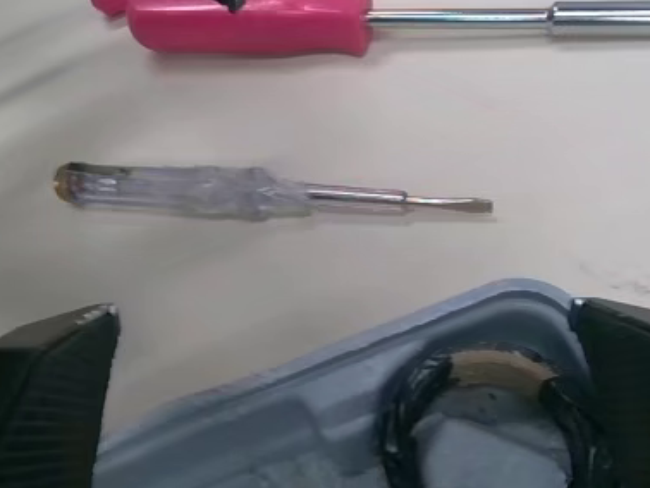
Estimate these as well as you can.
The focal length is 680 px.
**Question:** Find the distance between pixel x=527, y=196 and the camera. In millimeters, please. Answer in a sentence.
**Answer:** From the look of it, pixel x=527, y=196 is 185 mm from the camera.

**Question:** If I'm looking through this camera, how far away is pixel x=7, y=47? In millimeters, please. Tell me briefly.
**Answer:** Pixel x=7, y=47 sits 279 mm from the camera.

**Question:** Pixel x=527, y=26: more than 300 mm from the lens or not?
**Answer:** No

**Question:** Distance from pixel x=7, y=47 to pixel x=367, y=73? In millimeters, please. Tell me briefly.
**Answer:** The distance from pixel x=367, y=73 to pixel x=7, y=47 is 161 mm.

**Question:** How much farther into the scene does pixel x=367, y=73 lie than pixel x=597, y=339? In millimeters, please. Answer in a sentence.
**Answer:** The depth of pixel x=367, y=73 minus the depth of pixel x=597, y=339 comes out to 124 mm.

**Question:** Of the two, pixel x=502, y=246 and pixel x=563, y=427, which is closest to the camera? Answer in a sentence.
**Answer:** Of pixel x=502, y=246 and pixel x=563, y=427, the shallower in depth is pixel x=563, y=427.

